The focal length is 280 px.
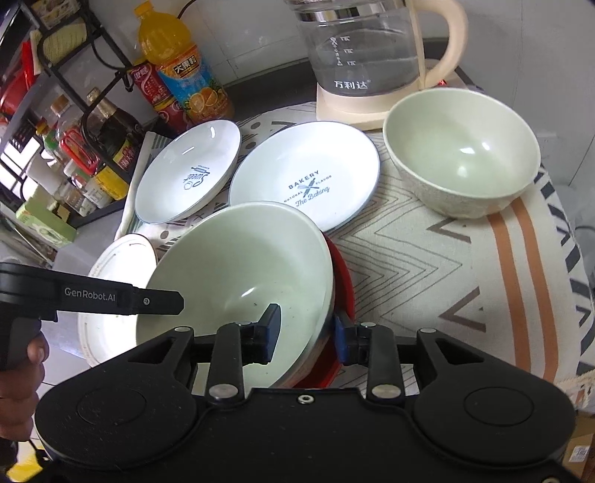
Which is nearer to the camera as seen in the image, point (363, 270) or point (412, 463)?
point (412, 463)

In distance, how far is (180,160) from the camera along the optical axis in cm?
43.1

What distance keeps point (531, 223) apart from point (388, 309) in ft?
0.58

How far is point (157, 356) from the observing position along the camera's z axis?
0.243 ft

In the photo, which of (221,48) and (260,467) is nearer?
(260,467)

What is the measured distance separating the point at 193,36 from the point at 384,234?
18.67 inches

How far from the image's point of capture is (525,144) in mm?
188

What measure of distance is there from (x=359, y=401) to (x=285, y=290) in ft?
0.50

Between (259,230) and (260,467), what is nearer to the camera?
(260,467)

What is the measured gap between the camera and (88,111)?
30.0 centimetres

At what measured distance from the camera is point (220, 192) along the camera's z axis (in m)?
0.38

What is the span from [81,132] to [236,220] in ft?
1.16

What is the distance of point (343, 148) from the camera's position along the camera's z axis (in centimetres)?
31.9

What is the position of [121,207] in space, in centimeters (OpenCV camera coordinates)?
(-37.0, -7.7, 46.5)

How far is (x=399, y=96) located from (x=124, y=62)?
19.85 inches

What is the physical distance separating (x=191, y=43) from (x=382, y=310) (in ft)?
1.56

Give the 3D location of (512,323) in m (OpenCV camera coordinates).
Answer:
(0.184, 0.069, 0.189)

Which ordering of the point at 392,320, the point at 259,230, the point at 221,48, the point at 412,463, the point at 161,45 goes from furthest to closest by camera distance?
1. the point at 221,48
2. the point at 161,45
3. the point at 392,320
4. the point at 259,230
5. the point at 412,463

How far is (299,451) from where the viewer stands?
0.132 feet

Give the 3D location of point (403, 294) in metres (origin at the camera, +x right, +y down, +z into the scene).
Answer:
(0.088, 0.044, 0.236)

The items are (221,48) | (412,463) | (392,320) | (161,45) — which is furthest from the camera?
(221,48)

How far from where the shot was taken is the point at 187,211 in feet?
1.11

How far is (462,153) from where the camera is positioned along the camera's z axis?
0.895 ft
